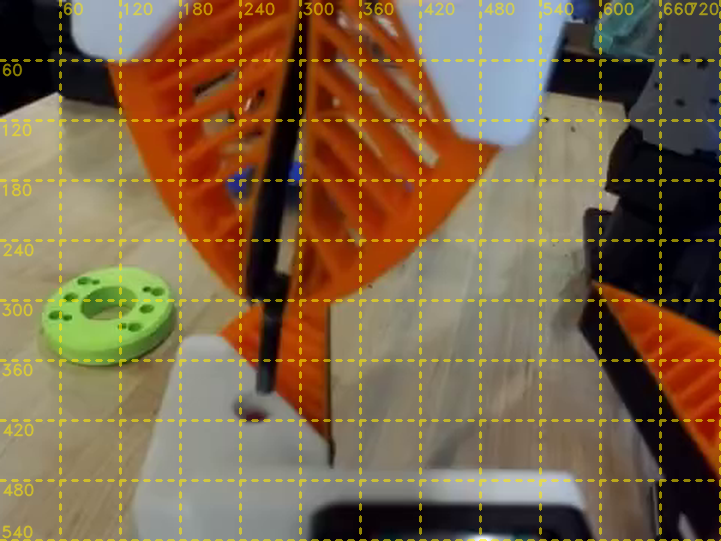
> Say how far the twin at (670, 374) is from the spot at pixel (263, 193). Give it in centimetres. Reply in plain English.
About 15.1 centimetres, straight-line.
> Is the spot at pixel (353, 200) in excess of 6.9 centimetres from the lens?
yes
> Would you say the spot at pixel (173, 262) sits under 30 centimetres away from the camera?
no
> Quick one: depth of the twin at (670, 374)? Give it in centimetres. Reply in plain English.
Roughly 19.2 centimetres.
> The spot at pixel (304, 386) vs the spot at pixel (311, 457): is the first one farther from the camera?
yes
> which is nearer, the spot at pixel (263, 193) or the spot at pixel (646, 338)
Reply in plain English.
It looks like the spot at pixel (263, 193) is nearer.
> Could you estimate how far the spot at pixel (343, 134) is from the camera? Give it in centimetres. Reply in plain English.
12.8 centimetres.
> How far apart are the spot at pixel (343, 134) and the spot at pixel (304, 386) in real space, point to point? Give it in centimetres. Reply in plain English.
roughly 7.1 centimetres
